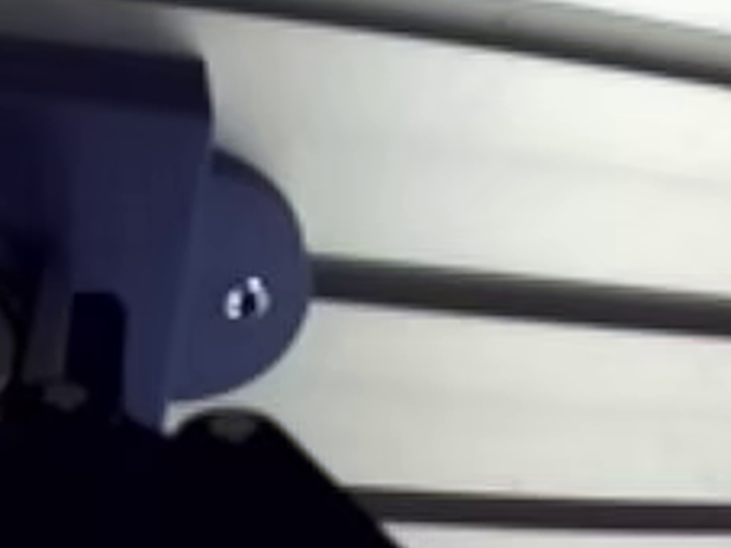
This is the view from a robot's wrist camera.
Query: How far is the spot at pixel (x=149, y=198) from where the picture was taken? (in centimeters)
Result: 17.8cm, roughly.
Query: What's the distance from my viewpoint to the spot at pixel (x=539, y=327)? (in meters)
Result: Somewhere near 0.230m.
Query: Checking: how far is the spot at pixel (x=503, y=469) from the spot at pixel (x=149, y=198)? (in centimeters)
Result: ~10.3cm
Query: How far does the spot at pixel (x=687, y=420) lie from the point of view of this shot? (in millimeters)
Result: Approximately 247mm.
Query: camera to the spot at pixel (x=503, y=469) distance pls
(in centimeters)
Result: Its depth is about 24.5cm.
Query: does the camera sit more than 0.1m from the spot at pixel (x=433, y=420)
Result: yes
